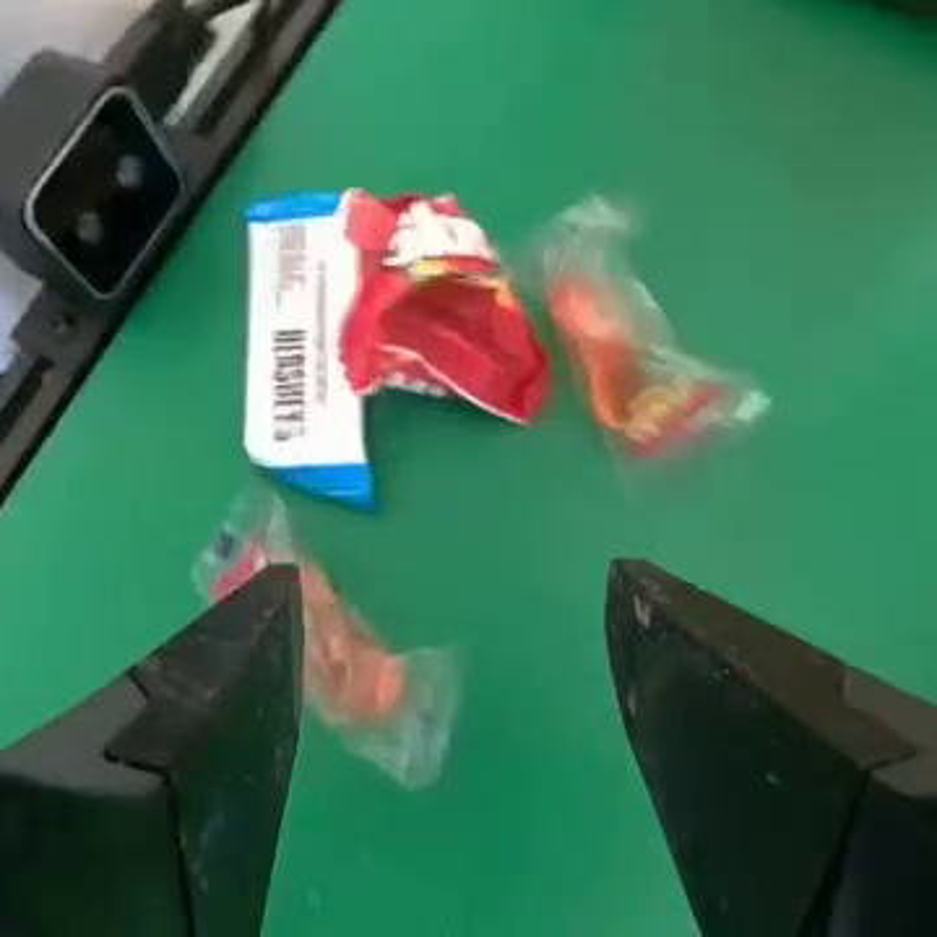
> how far to the red packet located at (441, 342) from the fingertips
Reply in plain English.
The distance from the fingertips to the red packet located at (441, 342) is 10 centimetres.
